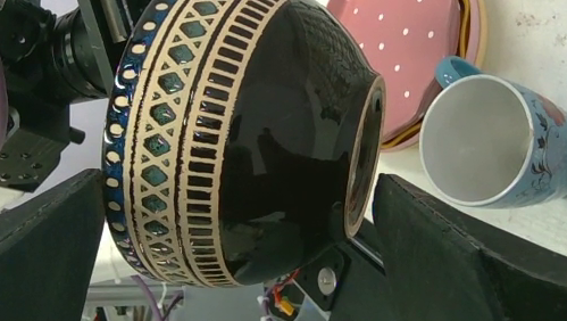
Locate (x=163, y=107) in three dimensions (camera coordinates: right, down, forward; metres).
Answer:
(-0.031, -0.014, 0.124)

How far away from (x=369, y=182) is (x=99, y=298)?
0.77 meters

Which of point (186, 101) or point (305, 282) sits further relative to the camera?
point (305, 282)

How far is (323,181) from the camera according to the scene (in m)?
0.14

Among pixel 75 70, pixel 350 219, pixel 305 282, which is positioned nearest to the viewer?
pixel 350 219

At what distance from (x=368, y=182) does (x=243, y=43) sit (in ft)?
0.22

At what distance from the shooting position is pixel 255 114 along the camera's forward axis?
127 millimetres

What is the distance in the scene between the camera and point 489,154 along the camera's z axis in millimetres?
370

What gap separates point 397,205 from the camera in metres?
0.13

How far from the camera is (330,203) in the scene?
0.478 ft

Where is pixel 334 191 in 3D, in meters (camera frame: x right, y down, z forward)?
(0.014, 0.009, 0.145)

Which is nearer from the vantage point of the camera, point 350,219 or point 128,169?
point 128,169

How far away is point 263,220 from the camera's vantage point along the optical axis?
13.7 cm

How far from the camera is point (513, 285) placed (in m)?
0.07

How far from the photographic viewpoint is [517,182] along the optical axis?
0.954ft

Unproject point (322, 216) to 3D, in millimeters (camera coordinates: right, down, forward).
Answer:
(11, 16, 147)

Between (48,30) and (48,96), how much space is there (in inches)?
1.89

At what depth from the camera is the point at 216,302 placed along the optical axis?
0.79 m

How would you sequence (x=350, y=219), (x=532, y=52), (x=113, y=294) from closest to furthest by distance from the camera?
1. (x=350, y=219)
2. (x=532, y=52)
3. (x=113, y=294)

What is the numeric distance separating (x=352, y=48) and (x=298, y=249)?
0.211 feet

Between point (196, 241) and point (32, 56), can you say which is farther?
point (32, 56)

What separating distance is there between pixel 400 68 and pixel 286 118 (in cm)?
33.4

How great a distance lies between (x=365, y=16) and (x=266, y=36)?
38.9 centimetres
